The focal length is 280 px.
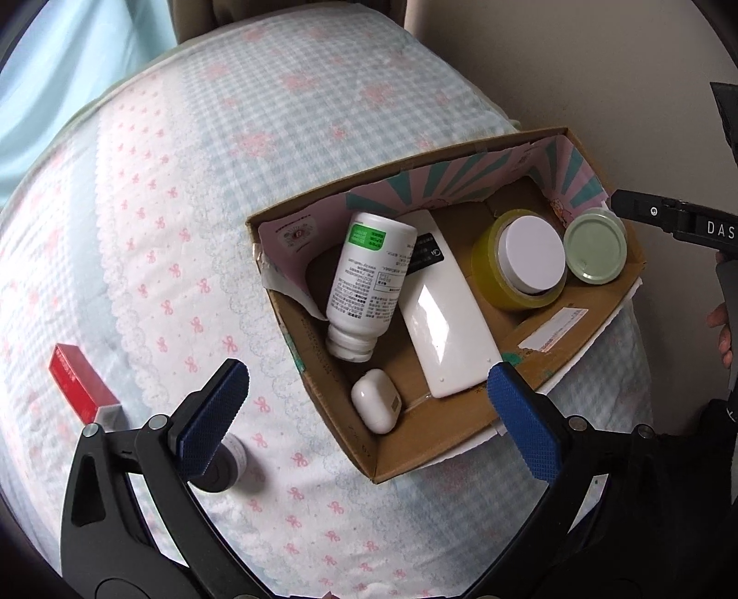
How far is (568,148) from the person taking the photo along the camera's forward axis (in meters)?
0.224

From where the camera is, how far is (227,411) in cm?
8.7

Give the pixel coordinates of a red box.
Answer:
(79,387)

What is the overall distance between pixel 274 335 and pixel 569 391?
331 mm

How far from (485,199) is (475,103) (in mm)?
187

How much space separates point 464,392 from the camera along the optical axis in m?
0.201

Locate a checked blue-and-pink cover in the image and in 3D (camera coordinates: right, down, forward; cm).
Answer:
(231, 161), at (-16.1, -14.4, 28.4)

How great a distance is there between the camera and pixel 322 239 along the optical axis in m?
0.234

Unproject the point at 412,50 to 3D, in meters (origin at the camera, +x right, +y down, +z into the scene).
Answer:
(0.074, -0.404, 0.366)

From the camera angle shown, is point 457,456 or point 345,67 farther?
point 345,67

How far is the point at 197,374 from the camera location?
0.782ft

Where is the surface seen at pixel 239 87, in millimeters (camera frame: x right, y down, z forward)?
(-190, -289, 312)

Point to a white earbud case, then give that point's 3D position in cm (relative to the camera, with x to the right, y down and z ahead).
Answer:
[376,400], at (0.5, 8.4, 19.7)

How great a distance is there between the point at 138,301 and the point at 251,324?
0.148 metres

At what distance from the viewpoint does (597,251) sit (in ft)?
0.688

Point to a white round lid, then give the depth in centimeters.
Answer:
[533,254], 22.1 centimeters

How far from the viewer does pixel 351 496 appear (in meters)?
0.218

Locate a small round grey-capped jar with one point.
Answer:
(222, 466)

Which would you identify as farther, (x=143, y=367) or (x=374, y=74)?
(x=374, y=74)

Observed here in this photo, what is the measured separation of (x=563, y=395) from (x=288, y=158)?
1.367ft

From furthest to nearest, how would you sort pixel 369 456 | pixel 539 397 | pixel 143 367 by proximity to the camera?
pixel 143 367
pixel 369 456
pixel 539 397

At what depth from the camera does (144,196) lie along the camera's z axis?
26.3 cm

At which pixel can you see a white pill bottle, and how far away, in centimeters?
[369,281], 19.5 centimeters
